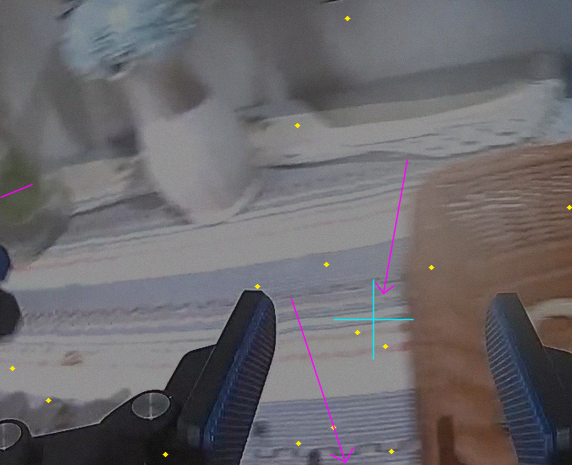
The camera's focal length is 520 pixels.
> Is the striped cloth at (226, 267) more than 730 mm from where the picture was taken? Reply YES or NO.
NO.
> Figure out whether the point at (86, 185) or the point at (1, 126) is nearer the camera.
The point at (1, 126).
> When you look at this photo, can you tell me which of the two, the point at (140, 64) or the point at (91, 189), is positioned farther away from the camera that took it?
The point at (91, 189).
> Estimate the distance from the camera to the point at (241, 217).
About 478 mm.
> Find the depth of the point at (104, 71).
About 371 mm.
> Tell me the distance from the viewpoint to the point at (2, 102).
About 607 mm.
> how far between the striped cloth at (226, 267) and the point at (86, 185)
About 270 mm.
